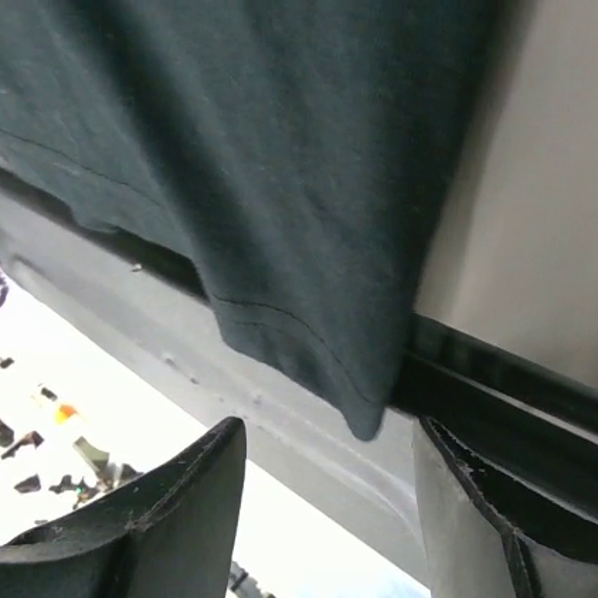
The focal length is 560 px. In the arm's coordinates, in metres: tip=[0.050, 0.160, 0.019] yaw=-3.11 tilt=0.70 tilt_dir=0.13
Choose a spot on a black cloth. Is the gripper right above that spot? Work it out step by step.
Black cloth: at (272, 140)
Spot straight below the gripper: (340, 408)
Error right in the picture ≈ -0.021 m
Error up in the picture ≈ 0.071 m
Picture right, in the arm's axes = (cos(yaw), sin(yaw)) = (cos(-3.11), sin(-3.11)) = (-1.000, -0.032)
Picture up, in the arm's axes = (-sin(yaw), cos(yaw)) = (0.032, -1.000)
Move = error right · picture right + error up · picture up = -0.021 · (-1.000, -0.032) + 0.071 · (0.032, -1.000) = (0.023, -0.070) m
Target = tip + move = (0.050, 0.160) + (0.023, -0.070) = (0.073, 0.090) m
Length of the move = √(0.023² + (-0.070)²) = 0.074 m
Lined up (within 0.02 m)? 0.074 ≥ 0.02, so no
